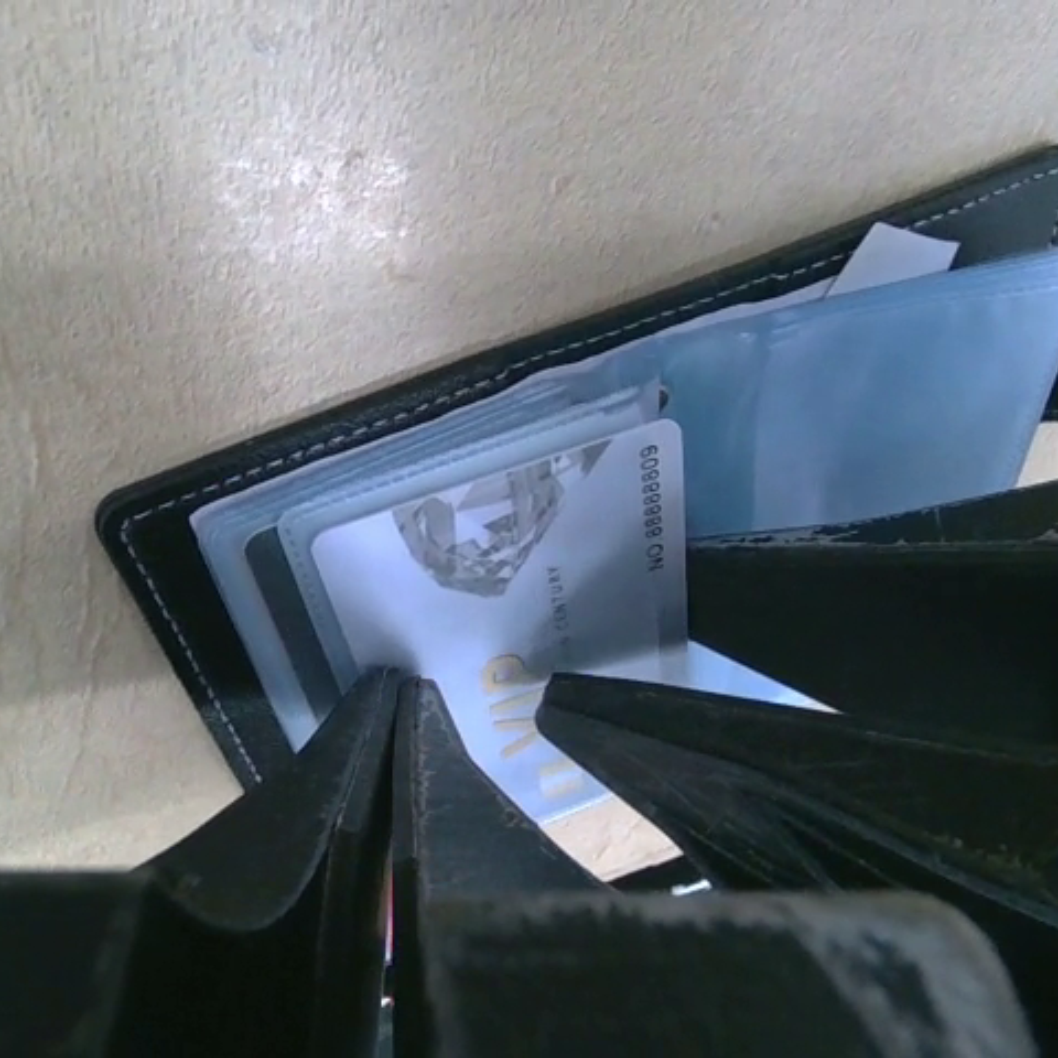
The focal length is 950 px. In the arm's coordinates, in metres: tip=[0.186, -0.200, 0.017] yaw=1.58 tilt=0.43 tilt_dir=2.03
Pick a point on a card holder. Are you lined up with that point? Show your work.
Card holder: at (1001, 210)
Going straight down, the gripper lands at: (371, 639)
Offset right in the picture ≈ 0.104 m
Offset up in the picture ≈ 0.062 m
Picture right, in the arm's axes = (cos(yaw), sin(yaw)) = (cos(1.58), sin(1.58)) = (-0.009, 1.000)
Picture up, in the arm's axes = (-sin(yaw), cos(yaw)) = (-1.000, -0.009)
Move = offset right × picture right + offset up × picture up = 0.104 × (-0.009, 1.000) + 0.062 × (-1.000, -0.009) = (-0.063, 0.103) m
Goal = tip + move = (0.186, -0.200) + (-0.063, 0.103) = (0.123, -0.097) m
Length of the move = √((-0.063)² + 0.103²) = 0.121 m
Lined up (within 0.02 m)? 0.121 ≥ 0.02, so no
